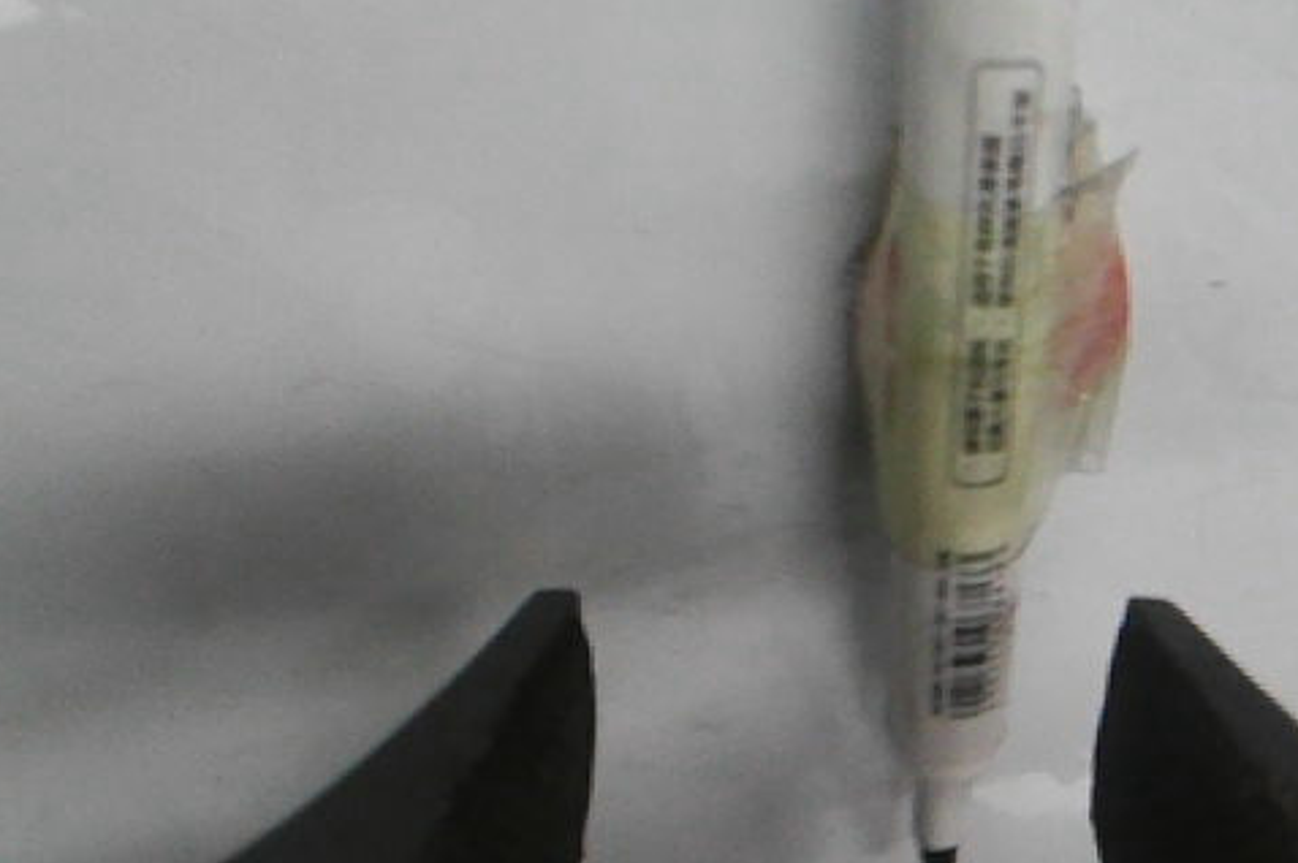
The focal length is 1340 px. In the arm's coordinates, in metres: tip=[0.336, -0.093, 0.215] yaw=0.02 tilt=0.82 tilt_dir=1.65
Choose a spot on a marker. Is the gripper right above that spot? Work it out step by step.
Marker: at (989, 362)
Going straight down, the gripper lands at: (863, 799)
Gap right in the picture ≈ 0.014 m
Gap up in the picture ≈ 0.031 m
Picture right, in the arm's axes = (cos(yaw), sin(yaw)) = (cos(0.02), sin(0.02)) = (1.000, 0.020)
Picture up, in the arm's axes = (-sin(yaw), cos(yaw)) = (-0.020, 1.000)
Move = gap right * picture right + gap up * picture up = 0.014 * (1.000, 0.020) + 0.031 * (-0.020, 1.000) = (0.013, 0.031) m
Target = tip + move = (0.336, -0.093) + (0.013, 0.031) = (0.349, -0.062) m
Length of the move = sqrt(0.013^2 + 0.031^2) = 0.034 m
Lined up (within 0.02 m)? 0.034 >= 0.02, so no
